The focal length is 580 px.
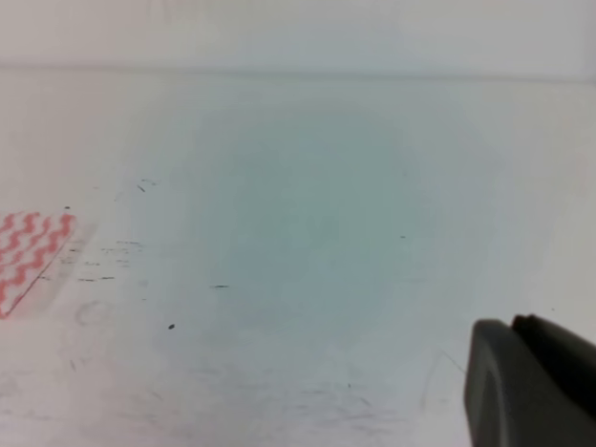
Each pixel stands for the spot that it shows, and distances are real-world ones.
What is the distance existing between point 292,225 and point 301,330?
110mm

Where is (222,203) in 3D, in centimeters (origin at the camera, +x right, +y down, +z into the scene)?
(-5.9, -1.5, 44.8)

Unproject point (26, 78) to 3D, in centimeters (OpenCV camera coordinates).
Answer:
(-31.1, -16.5, 67.0)

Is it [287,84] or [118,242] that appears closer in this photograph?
[118,242]

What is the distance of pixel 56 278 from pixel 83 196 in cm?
10.7

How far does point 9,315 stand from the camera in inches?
13.34

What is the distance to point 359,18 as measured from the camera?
1.980 feet

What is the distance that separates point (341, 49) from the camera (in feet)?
2.050

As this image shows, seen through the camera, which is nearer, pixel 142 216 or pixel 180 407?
pixel 180 407

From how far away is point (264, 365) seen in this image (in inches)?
12.11

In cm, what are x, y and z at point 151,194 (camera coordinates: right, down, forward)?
(-11.6, -2.3, 45.9)

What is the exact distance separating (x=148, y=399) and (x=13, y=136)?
1.205 feet

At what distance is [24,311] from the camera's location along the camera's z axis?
342 millimetres

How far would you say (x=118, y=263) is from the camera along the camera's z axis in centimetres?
38.3

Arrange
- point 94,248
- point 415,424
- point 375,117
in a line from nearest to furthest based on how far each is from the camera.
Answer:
point 415,424 < point 94,248 < point 375,117

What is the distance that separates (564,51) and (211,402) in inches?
20.63

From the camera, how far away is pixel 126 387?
0.965 feet

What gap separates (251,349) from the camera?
31.8cm

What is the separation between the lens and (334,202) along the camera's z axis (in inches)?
17.73

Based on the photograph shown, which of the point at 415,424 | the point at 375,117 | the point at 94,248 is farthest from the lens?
the point at 375,117

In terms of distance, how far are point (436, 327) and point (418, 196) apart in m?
0.149

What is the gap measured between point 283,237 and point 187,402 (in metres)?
0.153
